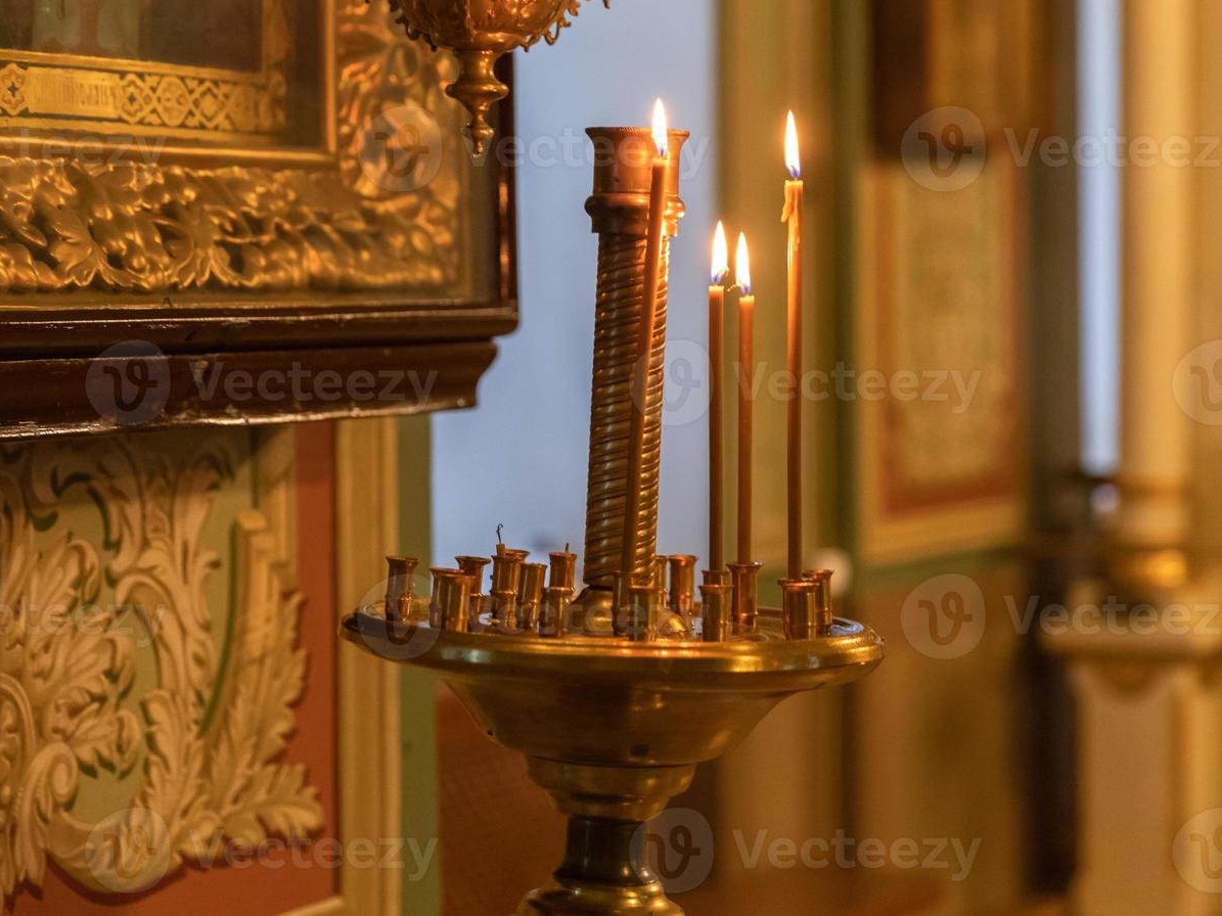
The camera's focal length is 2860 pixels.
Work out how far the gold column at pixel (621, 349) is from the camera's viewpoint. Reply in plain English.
Close to 3.8 ft.
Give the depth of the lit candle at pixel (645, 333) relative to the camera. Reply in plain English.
3.8 ft, roughly.
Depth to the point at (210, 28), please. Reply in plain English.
It's 4.4 ft away.
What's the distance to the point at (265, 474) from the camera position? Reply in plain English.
Maybe 4.8 ft.
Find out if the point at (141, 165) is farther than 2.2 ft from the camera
Yes.
